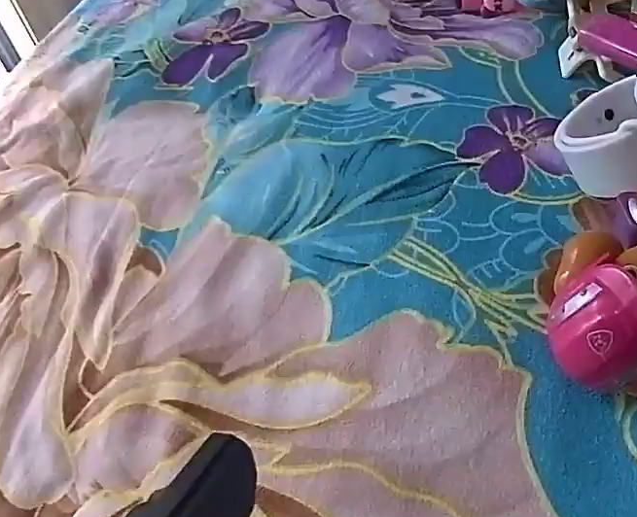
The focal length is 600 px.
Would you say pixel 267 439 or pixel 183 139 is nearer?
pixel 267 439

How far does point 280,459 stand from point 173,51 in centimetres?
25.6

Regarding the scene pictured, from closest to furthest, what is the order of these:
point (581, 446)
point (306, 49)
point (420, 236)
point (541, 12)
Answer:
point (581, 446) → point (420, 236) → point (541, 12) → point (306, 49)

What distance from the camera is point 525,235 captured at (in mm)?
182

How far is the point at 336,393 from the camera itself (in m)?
0.172

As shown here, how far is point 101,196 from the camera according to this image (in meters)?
0.275

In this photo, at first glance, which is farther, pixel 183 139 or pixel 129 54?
pixel 129 54

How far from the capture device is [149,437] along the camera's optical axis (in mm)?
187

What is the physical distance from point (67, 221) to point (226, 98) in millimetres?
99

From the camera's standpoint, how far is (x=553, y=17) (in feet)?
0.853

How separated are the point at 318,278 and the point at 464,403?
0.068 meters

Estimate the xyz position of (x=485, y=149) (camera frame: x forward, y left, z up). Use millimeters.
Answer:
(213, -61, 41)

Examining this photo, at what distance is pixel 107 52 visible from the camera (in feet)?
1.204

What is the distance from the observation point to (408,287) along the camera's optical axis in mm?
185

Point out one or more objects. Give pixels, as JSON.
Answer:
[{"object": "white ring", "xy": [609, 138]}]

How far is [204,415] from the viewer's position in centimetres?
18.4

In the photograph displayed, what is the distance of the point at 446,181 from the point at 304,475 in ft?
0.368

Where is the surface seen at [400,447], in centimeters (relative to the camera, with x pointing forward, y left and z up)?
(15.5, -2.0, -5.1)
